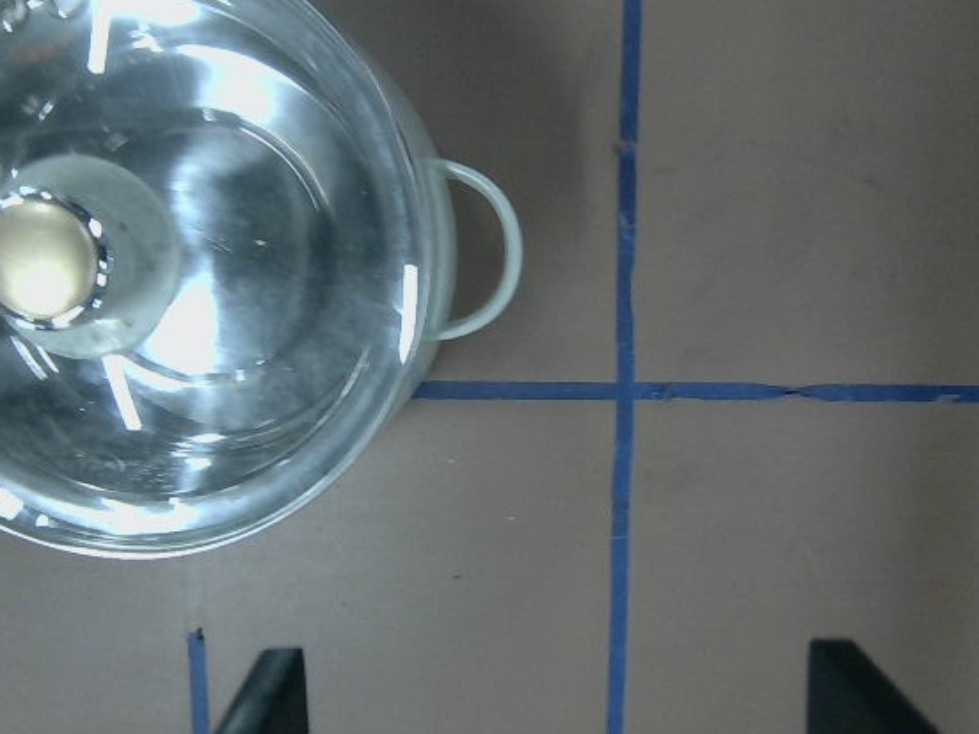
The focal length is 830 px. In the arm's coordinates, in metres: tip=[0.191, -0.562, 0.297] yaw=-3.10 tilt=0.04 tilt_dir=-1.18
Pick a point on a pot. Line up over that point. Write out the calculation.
Pot: pixel (118, 398)
Where the gripper would land: (522, 430)
Offset right in the picture ≈ -0.187 m
Offset up in the picture ≈ 0.031 m
Picture right, in the arm's axes = (cos(yaw), sin(yaw)) = (cos(-3.10), sin(-3.10)) = (-0.999, -0.042)
Picture up, in the arm's axes = (-sin(yaw), cos(yaw)) = (0.042, -0.999)
Move = offset right · picture right + offset up · picture up = -0.187 · (-0.999, -0.042) + 0.031 · (0.042, -0.999) = (0.188, -0.023) m
Goal = tip + move = (0.191, -0.562) + (0.188, -0.023) = (0.379, -0.585) m
Length of the move = √(0.188² + (-0.023)²) = 0.189 m
Lined up already (within 0.02 m)? 0.189 ≥ 0.02, so no
